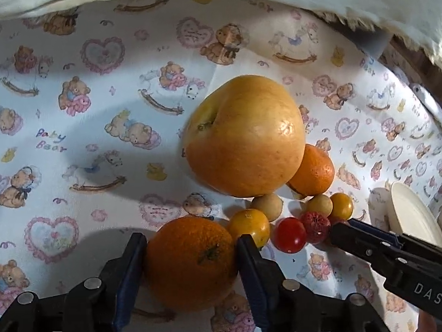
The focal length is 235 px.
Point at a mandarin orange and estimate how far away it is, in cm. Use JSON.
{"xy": [191, 264], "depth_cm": 9.6}
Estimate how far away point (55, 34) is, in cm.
13.9
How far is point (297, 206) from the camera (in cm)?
19.5
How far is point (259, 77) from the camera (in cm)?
13.9
